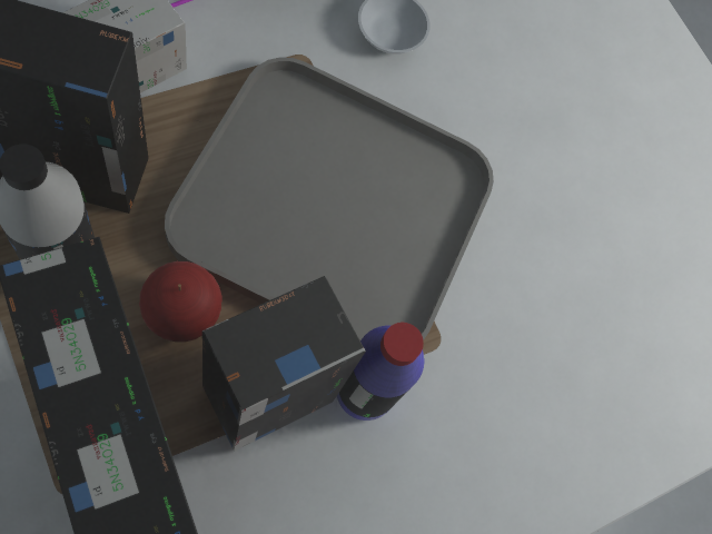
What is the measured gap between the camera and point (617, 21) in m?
0.990

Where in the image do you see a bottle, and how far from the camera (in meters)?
(383, 371), 0.660 meters

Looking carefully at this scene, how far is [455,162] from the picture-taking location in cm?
88.6

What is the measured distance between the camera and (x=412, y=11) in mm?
932

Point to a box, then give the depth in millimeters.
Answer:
[278,362], 607 millimeters

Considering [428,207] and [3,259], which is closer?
[3,259]

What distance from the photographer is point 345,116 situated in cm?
88.4

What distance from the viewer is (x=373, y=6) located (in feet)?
3.036

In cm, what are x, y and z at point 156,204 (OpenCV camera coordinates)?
(-18.8, -5.9, 82.1)

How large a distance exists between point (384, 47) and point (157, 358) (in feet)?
1.325

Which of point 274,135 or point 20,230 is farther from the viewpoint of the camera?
point 274,135

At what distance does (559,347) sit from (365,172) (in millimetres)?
254

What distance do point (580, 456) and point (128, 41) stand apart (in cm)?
53.1

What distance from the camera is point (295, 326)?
61.8 centimetres

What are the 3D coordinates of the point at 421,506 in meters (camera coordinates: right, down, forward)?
(0.057, 0.210, 0.763)

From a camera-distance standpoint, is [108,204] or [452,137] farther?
[452,137]

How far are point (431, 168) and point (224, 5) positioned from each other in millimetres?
279

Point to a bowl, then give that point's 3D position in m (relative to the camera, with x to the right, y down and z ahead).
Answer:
(394, 25), at (0.041, -0.259, 0.934)

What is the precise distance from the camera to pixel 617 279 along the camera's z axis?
87.4 centimetres

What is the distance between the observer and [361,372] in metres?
0.677
